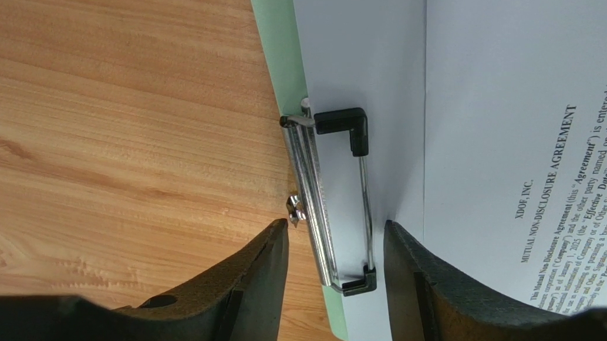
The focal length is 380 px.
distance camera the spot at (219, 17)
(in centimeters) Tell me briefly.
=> The depth of the spot at (219, 17) is 11.2 cm.
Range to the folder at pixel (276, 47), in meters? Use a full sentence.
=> The camera sees the folder at pixel (276, 47) at a depth of 0.113 m.
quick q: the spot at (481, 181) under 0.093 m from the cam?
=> no
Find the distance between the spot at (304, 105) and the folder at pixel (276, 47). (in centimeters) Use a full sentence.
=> The direct distance between the spot at (304, 105) and the folder at pixel (276, 47) works out to 1.9 cm.
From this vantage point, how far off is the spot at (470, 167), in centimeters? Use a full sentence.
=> From the lens, the spot at (470, 167) is about 12.8 cm away.
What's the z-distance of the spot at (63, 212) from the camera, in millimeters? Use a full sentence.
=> Along the camera's viewing axis, the spot at (63, 212) is 185 mm out.
